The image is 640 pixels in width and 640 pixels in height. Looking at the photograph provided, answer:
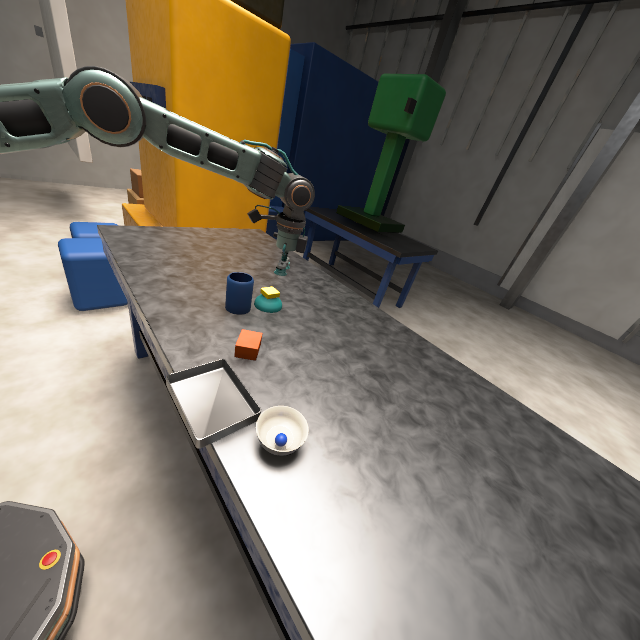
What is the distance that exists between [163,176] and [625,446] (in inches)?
188.42

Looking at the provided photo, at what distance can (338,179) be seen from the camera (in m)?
4.87

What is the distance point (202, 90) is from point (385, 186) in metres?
1.94

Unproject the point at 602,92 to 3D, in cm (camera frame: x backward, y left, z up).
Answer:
(-374.1, -385.8, 310.7)

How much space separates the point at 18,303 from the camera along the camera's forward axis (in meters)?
2.05

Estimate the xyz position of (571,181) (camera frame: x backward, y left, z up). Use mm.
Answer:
(-4012, -3684, 2029)

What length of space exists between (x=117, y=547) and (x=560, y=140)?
6.46 m

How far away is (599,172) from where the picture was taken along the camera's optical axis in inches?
139.16

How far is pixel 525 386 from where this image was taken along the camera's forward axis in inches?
107.28

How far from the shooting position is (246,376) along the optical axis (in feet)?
2.67

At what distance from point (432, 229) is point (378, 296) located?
3.58 metres

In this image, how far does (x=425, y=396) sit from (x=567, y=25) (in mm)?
6147

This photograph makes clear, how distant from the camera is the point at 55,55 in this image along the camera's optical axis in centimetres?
305.6

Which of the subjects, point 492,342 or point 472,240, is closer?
point 492,342

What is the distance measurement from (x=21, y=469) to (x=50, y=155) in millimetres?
5494

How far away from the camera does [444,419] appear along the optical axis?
858mm

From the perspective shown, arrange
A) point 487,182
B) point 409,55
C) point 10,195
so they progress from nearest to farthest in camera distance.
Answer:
point 10,195 < point 487,182 < point 409,55

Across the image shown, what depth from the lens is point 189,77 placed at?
6.927 feet

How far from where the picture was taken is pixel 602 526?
2.217 feet

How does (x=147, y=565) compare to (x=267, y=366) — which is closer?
(x=267, y=366)

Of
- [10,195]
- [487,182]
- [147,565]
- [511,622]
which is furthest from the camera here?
[487,182]

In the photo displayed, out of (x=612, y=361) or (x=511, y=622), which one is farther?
(x=612, y=361)

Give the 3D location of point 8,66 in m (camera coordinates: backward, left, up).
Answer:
(-3.735, 4.248, 3.457)
